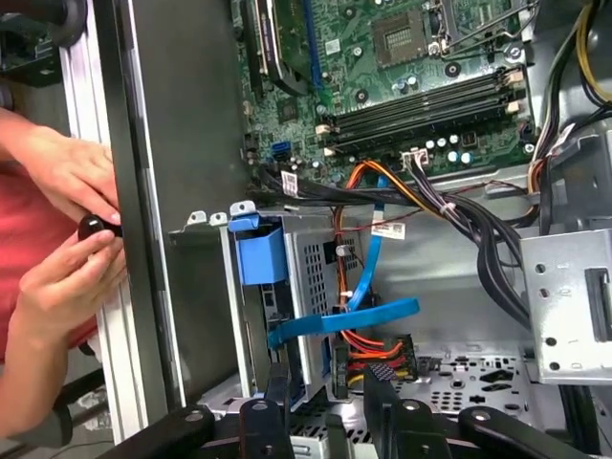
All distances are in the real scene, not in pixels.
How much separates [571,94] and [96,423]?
193.9cm

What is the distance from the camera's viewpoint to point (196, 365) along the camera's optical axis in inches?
10.26

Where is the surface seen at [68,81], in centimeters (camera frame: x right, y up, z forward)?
(-32.9, 21.2, 52.4)

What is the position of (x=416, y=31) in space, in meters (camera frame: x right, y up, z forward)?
(0.092, 0.165, 0.306)

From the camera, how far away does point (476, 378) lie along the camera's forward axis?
26.8 centimetres

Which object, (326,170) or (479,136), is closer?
(479,136)

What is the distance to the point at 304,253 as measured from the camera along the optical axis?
0.771 feet

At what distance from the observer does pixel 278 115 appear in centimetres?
36.3

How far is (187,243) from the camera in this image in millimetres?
269

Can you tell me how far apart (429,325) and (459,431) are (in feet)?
0.769

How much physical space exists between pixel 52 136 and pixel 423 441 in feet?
1.780

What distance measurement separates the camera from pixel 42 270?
0.403m

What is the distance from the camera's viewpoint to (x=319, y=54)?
1.128 feet

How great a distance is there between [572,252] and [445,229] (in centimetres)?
17.5

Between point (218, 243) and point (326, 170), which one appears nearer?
point (218, 243)

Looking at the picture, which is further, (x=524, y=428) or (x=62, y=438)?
(x=62, y=438)

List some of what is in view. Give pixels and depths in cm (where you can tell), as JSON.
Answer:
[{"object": "blue data cable", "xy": [382, 318]}, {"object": "white tag", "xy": [387, 230], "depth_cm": 27.9}]

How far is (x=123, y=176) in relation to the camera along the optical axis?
0.235 m
